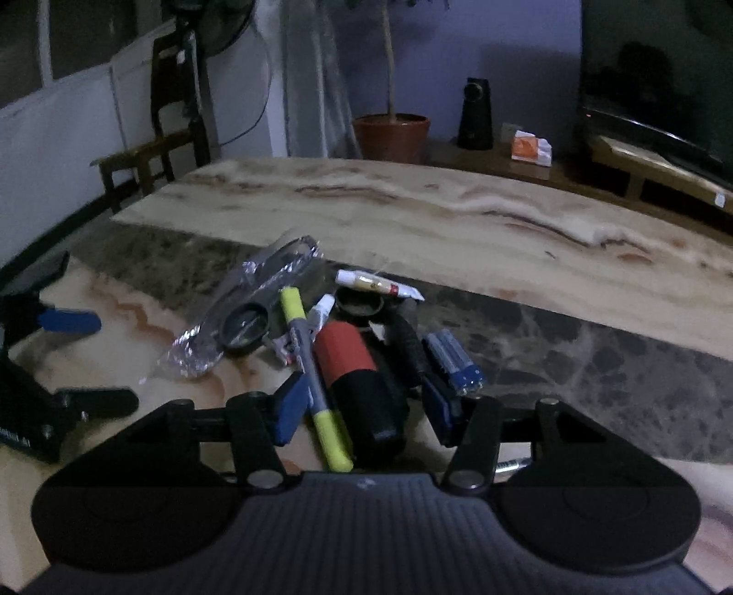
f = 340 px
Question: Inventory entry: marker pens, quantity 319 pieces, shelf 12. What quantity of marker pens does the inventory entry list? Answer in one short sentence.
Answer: The entry lists 319 pieces.

Question: Point (348, 140) further away than point (508, 272)?
Answer: Yes

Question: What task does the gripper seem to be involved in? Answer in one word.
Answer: Grasping

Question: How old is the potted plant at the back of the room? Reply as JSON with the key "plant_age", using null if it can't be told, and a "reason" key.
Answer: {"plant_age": null, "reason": "The photo does not show how old the plant is."}

Question: The table at (504, 220) is how far from the camera?
Answer: Maybe 33.0 cm.

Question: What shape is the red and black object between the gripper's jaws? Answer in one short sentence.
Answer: It is a long, roughly cylindrical shape.

Question: Which would the camera see as farther away: the white tube at (376, 284) or the red-and-black cylinder at (362, 380)?
Answer: the white tube

